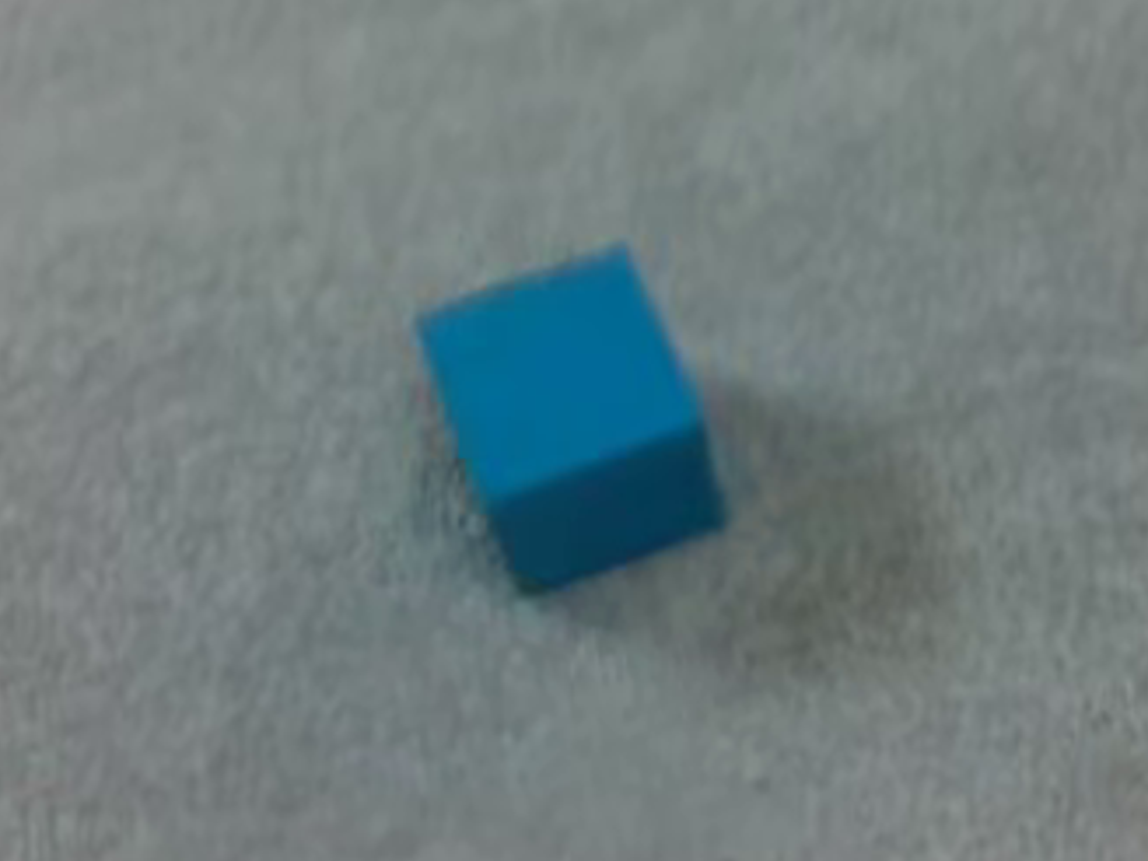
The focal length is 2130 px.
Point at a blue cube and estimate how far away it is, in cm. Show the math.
Location: (572, 418)
Opposite edges: (524, 278), (627, 561)
Size in the image = √((627 − 524)² + (561 − 278)²) = 301 px
Real size ≈ 5.0 cm
Depth = focal length × real size ÷ size in the image = 2130 × 5.0 ÷ 301 = 35.4 cm
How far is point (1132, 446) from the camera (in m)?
0.37
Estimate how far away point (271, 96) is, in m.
0.41
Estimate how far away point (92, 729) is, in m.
0.35
